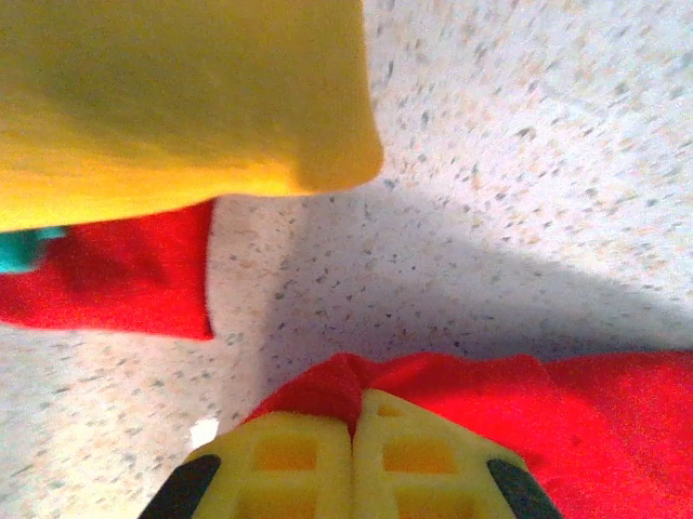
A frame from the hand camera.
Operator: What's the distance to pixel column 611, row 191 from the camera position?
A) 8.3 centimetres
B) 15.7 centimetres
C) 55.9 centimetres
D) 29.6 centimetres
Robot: B
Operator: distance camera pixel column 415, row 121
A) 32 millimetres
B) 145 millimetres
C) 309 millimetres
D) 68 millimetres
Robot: B
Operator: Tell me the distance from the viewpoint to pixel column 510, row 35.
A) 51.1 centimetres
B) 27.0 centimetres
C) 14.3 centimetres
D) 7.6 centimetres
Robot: C
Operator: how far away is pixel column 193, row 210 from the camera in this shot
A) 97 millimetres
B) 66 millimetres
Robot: A
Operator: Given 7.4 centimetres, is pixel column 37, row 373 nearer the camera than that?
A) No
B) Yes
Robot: A
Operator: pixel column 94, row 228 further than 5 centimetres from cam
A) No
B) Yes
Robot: B
